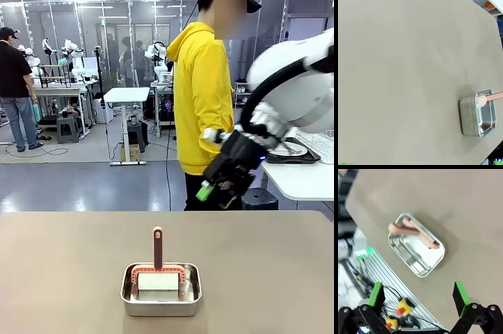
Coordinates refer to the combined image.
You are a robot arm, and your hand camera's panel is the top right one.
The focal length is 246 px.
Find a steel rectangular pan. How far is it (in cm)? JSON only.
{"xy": [469, 117], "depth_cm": 65.6}
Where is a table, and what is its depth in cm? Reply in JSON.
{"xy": [353, 56], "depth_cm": 36.8}
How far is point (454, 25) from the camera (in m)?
0.707
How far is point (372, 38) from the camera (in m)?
0.406
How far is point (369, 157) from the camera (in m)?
0.376
